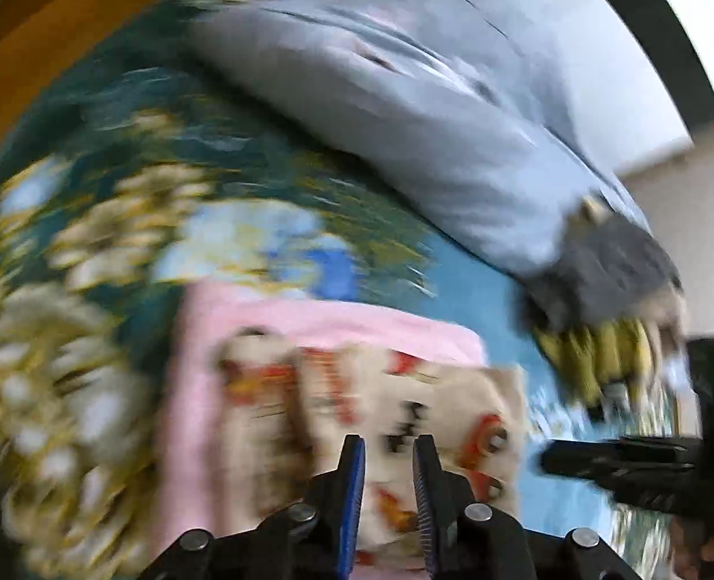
Question: Now find how far the surface at [195, 488] is from the surface at [462, 442]. Answer in mm. A rough figure will do. Digits only.
Answer: 161

Question: How far away from the viewer does the surface at [382, 462] sit? Answer in mm. A rough figure will do. Digits only.
Answer: 190

Question: Of the surface at [195, 488] and the surface at [462, 442], which one is farther from the camera?
Answer: surface at [462, 442]

Question: what's the real distance the surface at [338, 133] to the surface at [227, 485]
Answer in mm. A rough figure will do. Digits only.
Answer: 318

Question: How far is it from the surface at [382, 462] over to the surface at [348, 87]? Answer in mm. A rough figure will do. Digits only.
Answer: 305

Question: At what distance from the camera does the surface at [227, 485] appear? Answer in mm. A rough figure will do. Digits only.
Answer: 162

